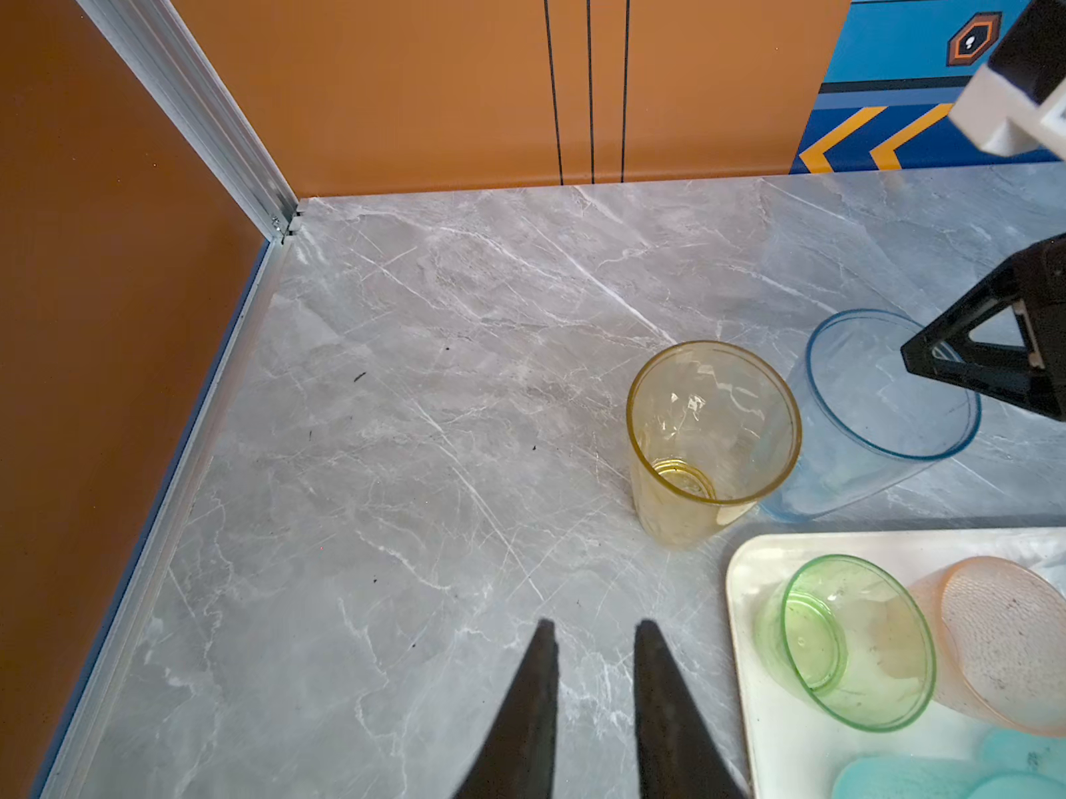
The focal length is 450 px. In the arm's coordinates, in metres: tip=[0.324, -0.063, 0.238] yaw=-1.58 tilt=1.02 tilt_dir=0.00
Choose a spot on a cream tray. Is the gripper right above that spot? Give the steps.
Cream tray: at (754, 691)
Where the gripper would land: (595, 676)
Gap right in the image ~ 0.099 m
Gap up in the image ~ -0.009 m
Image right, in the arm's axes = (cos(yaw), sin(yaw)) = (cos(-1.58), sin(-1.58)) = (-0.009, -1.000)
Image up, in the arm's axes = (-sin(yaw), cos(yaw)) = (1.000, -0.009)
Move = gap right * image right + gap up * image up = 0.099 * (-0.009, -1.000) + (-0.009) * (1.000, -0.009) = (-0.010, -0.099) m
Target = tip + move = (0.324, -0.063) + (-0.010, -0.099) = (0.314, -0.162) m
Distance to move = sqrt((-0.010)**2 + (-0.099)**2) = 0.100 m
Lined up (within 0.02 m)? 0.100 >= 0.02, so no
